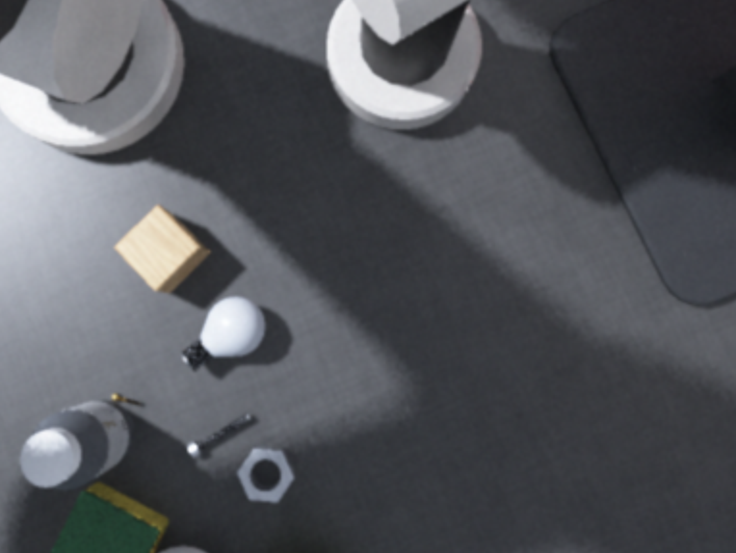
| the nut seen at x=266, y=490 z distance from camera (m) | 0.514 |
| Euclidean the nut seen at x=266, y=490–the bulb seen at x=226, y=332 (m) | 0.109 |
| spatial distance the spot at x=713, y=343 to the spot at x=164, y=172 (m) | 0.395 |
| distance from camera to the bulb seen at x=226, y=332 (m) | 0.494 |
| the spot at x=449, y=513 depth (from camera) (m) | 0.530 |
| the spot at x=164, y=172 range from camera (m) | 0.536 |
